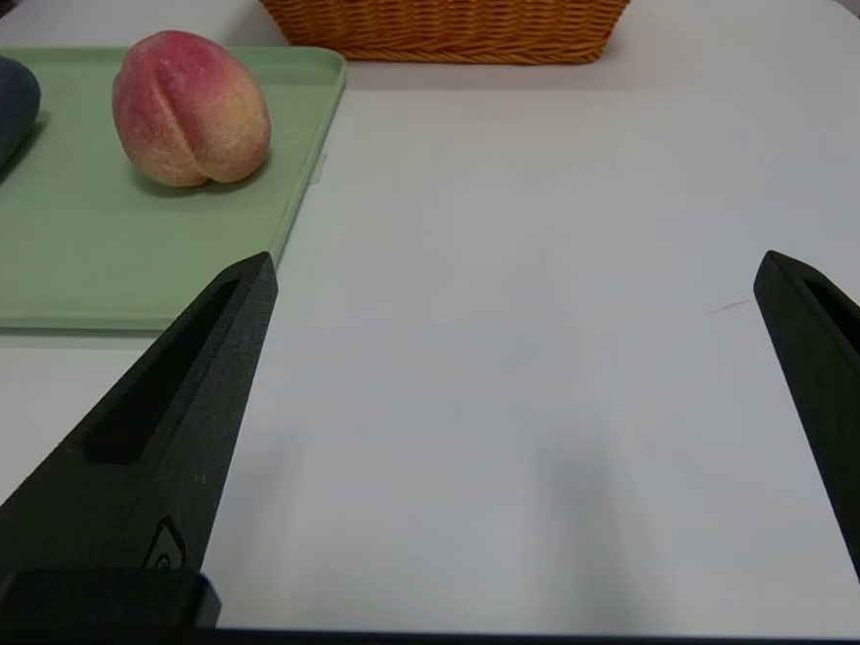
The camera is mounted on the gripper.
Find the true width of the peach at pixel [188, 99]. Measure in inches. around 2.7 in
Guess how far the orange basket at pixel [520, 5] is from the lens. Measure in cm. around 41.0 cm
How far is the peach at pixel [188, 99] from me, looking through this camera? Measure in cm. around 28.6 cm
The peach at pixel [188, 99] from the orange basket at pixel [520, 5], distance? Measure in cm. around 22.9 cm
